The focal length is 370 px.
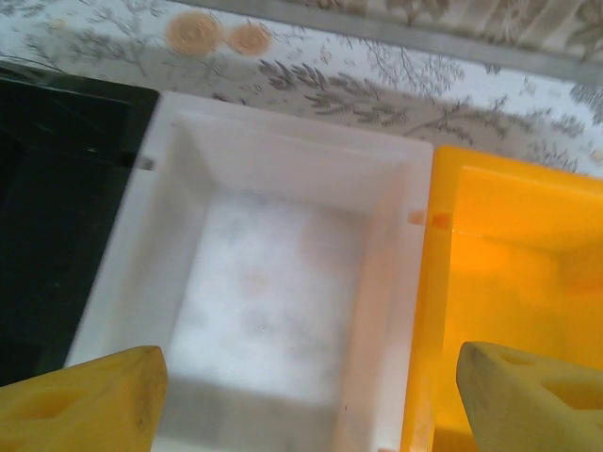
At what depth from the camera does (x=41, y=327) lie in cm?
20.5

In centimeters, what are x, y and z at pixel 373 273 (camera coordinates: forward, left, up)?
(19.4, -3.6, -2.5)

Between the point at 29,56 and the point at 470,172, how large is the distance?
29.6 cm

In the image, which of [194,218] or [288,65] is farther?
[288,65]

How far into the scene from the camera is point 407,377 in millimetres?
133

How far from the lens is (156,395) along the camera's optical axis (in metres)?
0.090

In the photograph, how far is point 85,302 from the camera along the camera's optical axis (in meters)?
0.135

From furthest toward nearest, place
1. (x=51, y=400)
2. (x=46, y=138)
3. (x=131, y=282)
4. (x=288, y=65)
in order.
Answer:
1. (x=288, y=65)
2. (x=46, y=138)
3. (x=131, y=282)
4. (x=51, y=400)

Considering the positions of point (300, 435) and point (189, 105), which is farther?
point (300, 435)

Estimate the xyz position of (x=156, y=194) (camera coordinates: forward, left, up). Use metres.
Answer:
(0.152, 0.061, 0.013)

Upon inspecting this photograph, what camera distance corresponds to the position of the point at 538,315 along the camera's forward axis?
0.216 meters

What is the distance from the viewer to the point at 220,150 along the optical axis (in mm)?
185

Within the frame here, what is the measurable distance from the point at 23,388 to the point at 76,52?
0.263 m

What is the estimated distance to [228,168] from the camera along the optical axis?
0.673 feet

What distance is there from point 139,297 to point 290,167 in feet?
0.307

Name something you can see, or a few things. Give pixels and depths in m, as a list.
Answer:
- white bin (283, 155): 0.178 m
- black bin (57, 217): 0.221 m
- orange bin (510, 193): 0.167 m

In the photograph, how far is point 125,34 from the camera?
0.856 ft

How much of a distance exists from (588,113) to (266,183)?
233 millimetres
